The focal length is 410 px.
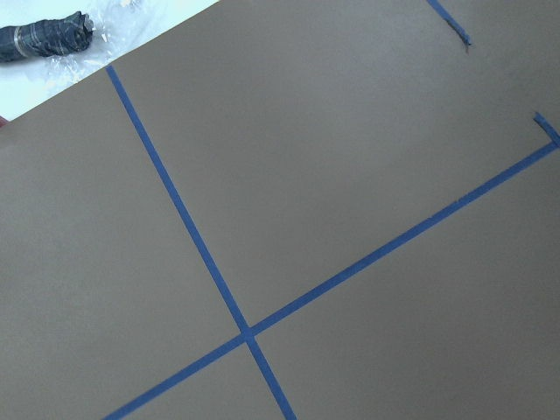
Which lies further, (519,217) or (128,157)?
(128,157)

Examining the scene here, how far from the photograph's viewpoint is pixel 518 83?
1.558 ft

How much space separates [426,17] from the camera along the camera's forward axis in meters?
0.514

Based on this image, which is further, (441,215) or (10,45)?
(10,45)

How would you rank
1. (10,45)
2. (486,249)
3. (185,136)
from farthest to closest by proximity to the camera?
(10,45) > (185,136) > (486,249)

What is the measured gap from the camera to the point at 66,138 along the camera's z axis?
20.90 inches

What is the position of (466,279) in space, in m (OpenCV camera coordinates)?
(0.194, 0.070, 0.423)

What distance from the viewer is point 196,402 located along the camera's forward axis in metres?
0.423

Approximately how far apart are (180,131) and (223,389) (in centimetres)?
30.7

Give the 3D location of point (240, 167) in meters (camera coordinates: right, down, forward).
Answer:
(-0.048, -0.054, 0.489)

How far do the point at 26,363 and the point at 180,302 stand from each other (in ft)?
0.617

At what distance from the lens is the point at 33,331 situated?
46.5 centimetres

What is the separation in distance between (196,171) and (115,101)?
15.6cm

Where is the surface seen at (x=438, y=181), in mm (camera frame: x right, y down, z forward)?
(177, -34, 455)

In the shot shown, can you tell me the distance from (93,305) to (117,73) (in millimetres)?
305

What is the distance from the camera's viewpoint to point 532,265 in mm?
418

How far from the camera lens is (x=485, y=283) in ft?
1.377

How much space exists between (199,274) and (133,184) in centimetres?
14.4

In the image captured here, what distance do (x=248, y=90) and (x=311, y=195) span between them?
0.163 meters

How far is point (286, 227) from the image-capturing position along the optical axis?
462mm

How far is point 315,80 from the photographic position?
1.668 feet

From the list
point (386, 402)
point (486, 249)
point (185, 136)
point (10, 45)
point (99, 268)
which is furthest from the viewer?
point (10, 45)

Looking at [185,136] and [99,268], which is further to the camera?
[185,136]
